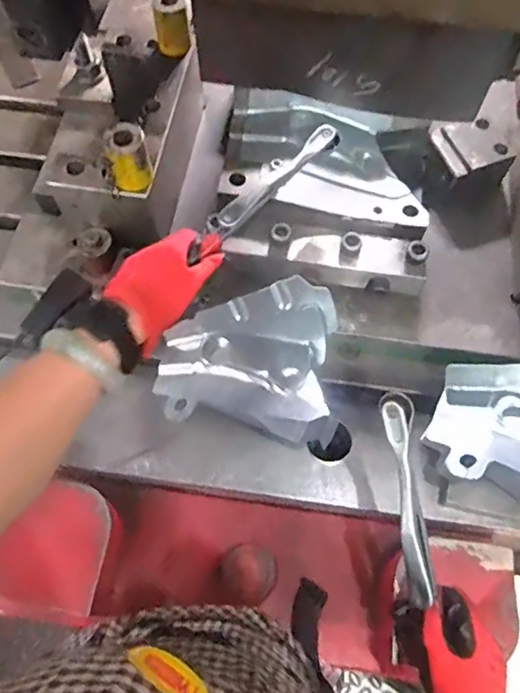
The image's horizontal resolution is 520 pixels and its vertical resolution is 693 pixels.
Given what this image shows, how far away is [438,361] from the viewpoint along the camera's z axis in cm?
61.2

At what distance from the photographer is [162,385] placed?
2.013 ft

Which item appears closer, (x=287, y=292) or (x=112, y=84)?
(x=287, y=292)

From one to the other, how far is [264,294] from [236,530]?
27.3cm

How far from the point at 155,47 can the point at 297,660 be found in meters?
0.670

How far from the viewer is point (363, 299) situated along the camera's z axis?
636 mm

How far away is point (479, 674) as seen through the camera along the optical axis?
1.457 ft

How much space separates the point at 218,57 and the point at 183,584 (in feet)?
1.739

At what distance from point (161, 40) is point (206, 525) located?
0.560 metres

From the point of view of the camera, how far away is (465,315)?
0.645 meters

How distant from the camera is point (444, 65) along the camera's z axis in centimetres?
42.3

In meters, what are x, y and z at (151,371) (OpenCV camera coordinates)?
(-0.123, 0.028, 0.624)

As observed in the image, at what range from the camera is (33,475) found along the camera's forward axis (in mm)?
370

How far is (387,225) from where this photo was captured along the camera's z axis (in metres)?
0.634

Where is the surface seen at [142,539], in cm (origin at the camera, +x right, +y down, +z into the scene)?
(-13.0, 21.2, 61.1)

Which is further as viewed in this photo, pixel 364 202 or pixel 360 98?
pixel 364 202

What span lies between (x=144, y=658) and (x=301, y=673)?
0.231m

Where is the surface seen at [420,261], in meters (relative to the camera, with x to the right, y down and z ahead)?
(0.178, -0.094, 0.607)

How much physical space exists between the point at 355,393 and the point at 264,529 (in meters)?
0.188

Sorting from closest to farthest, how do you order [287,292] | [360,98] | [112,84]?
[360,98] < [287,292] < [112,84]

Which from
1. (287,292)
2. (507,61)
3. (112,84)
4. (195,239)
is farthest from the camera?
(112,84)

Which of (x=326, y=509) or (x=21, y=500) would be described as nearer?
(x=21, y=500)

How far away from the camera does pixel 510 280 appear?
653 millimetres
